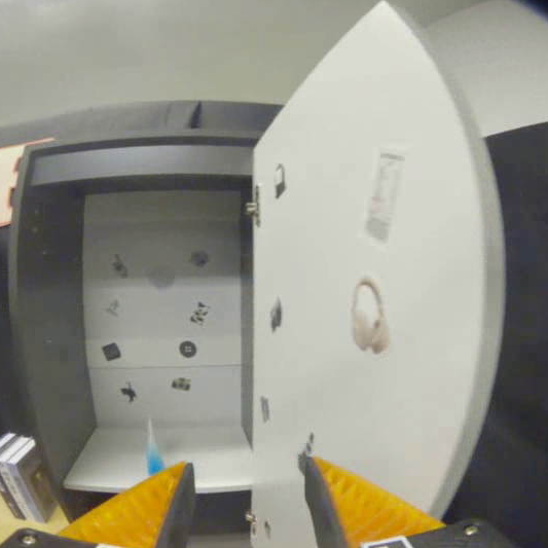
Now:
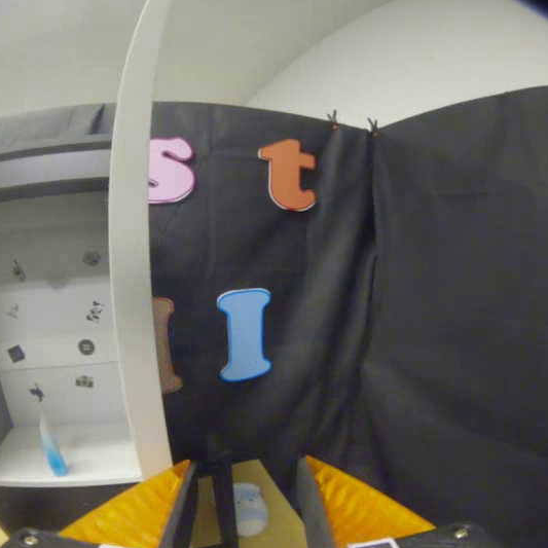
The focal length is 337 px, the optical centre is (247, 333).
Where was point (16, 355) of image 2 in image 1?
[112, 353]
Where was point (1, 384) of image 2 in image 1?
[91, 381]
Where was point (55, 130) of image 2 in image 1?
[152, 122]
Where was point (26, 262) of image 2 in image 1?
[128, 258]
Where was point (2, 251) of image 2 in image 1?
[102, 245]
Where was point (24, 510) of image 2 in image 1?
hidden
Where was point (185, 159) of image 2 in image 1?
hidden
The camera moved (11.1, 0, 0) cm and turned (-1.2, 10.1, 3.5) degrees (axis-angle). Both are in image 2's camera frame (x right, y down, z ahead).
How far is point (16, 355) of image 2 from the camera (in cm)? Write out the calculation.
In image 1: (112, 353)
Lens distortion: too large to triangulate
Estimated depth: about 63.3 cm
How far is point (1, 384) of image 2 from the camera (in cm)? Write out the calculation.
In image 1: (91, 381)
Lens distortion: too large to triangulate
Estimated depth: about 62.5 cm
